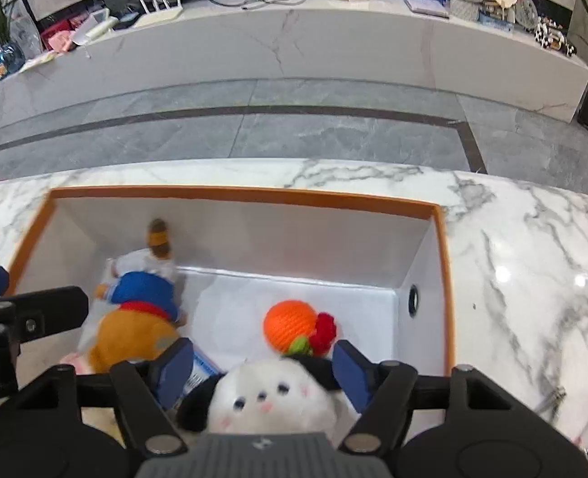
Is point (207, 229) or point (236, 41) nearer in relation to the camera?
point (207, 229)

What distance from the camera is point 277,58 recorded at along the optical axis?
1174 millimetres

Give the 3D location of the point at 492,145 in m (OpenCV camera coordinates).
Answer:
(0.705, -0.345, 1.014)

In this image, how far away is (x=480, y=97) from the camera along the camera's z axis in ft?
3.79

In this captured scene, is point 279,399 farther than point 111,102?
No

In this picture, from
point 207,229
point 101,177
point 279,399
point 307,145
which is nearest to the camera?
point 279,399

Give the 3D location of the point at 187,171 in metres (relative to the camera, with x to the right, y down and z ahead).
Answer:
(-0.128, -0.083, 0.390)

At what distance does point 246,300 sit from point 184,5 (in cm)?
140.7

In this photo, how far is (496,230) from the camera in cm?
32.1

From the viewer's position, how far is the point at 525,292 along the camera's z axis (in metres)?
0.28

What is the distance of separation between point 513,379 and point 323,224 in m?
0.22

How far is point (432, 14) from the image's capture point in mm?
970

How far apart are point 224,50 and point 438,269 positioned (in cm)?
127.8

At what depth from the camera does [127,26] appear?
3.610 ft

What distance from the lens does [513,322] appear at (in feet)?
0.87

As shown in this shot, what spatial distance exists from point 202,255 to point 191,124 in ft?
3.35

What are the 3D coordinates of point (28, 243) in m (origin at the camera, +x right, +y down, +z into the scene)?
(-0.209, -0.002, 0.206)

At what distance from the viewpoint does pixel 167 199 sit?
0.729ft

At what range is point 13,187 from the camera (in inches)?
16.76

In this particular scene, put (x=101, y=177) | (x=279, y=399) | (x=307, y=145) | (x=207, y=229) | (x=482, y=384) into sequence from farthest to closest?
(x=307, y=145) → (x=101, y=177) → (x=207, y=229) → (x=279, y=399) → (x=482, y=384)

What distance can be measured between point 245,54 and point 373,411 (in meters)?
1.35

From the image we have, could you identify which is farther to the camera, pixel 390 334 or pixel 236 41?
pixel 236 41

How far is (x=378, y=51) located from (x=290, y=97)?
0.38 meters
